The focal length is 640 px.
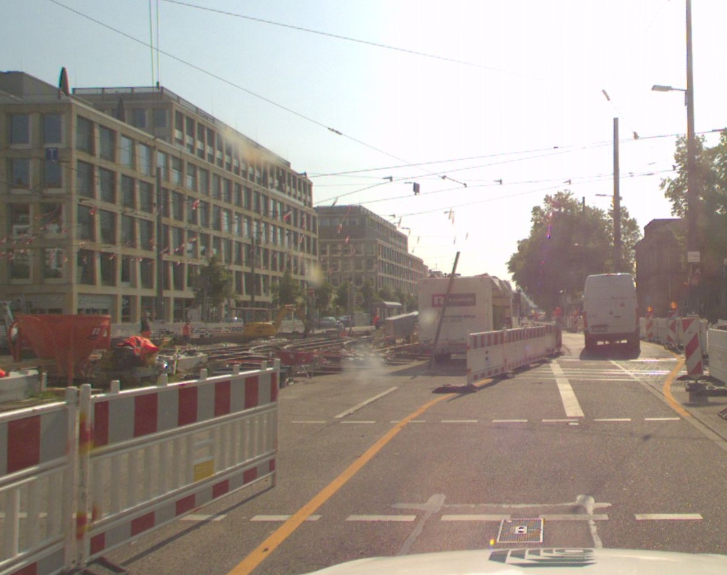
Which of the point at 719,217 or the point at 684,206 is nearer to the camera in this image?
the point at 719,217

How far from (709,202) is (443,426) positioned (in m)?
53.3

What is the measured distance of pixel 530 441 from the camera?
7083 mm

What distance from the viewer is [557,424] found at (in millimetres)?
7935

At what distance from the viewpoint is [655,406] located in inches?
347

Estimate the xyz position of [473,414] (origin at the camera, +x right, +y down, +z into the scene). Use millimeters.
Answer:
(1536, 1799, 9069)

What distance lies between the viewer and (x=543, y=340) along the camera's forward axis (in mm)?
17200

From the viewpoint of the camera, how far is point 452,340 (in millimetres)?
17314

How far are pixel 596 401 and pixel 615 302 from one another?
38.6 ft

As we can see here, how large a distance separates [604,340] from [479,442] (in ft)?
52.2

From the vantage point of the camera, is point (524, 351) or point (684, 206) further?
point (684, 206)

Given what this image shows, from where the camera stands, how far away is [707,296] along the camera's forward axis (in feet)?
199

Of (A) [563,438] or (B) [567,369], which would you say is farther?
(B) [567,369]

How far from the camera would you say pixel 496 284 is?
1792 cm

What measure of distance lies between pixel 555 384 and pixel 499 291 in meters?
8.84

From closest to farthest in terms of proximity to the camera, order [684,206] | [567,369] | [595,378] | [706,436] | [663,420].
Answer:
[706,436]
[663,420]
[595,378]
[567,369]
[684,206]

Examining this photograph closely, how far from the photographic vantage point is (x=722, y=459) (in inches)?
220

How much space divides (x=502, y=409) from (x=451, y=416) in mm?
915

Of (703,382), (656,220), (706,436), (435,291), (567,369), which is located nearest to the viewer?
(706,436)

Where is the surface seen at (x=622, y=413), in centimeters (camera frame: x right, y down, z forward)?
(360, 177, 848)

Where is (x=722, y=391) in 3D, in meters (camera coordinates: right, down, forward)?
(5.81, 1.70, 9.47)

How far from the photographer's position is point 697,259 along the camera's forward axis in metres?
18.5

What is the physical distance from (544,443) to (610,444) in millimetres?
730
